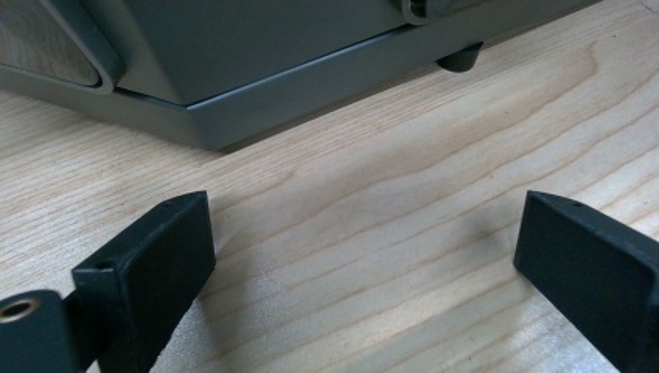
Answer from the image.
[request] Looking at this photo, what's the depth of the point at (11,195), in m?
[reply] It's roughly 0.121 meters from the lens.
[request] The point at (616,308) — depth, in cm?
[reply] Estimated at 6.4 centimeters.
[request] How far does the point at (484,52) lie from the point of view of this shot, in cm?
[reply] It's about 15.2 centimeters away.
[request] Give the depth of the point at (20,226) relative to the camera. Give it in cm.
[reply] It's 11.5 centimeters away.
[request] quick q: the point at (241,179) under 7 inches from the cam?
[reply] Yes
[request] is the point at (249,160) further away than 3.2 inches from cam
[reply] Yes
